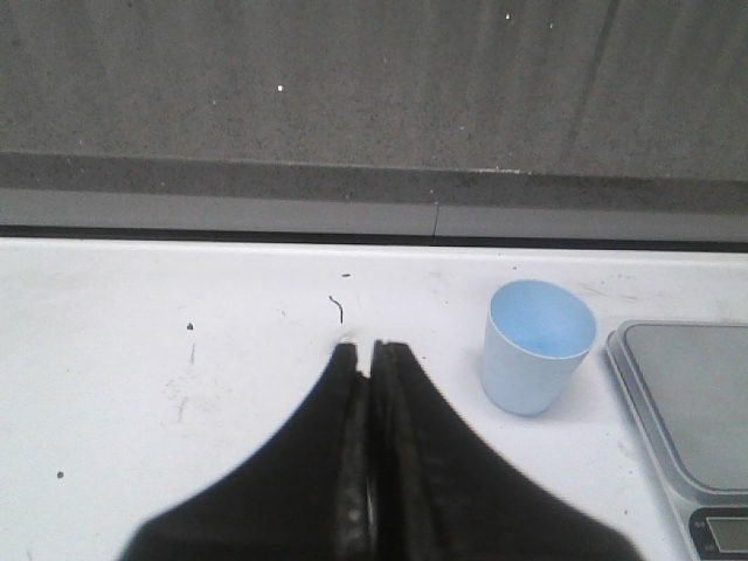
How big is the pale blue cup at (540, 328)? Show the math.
Real size ≈ 10.0 cm
Endpoints: (522, 413), (550, 283)
Size in pixels = √((550 − 522)² + (413 − 283)²) = 133 px
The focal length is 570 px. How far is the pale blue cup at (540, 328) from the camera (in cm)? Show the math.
Depth = focal length × real size / size in pixels = 570 × 10.0 / 133 = 42.9 cm
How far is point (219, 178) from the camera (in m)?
0.517
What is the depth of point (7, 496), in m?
0.366
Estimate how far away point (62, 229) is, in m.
0.565
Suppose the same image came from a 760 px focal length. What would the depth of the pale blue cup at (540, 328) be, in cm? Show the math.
Depth = focal length × real size / size in pixels = 760 × 10.0 / 133 = 57.1 cm
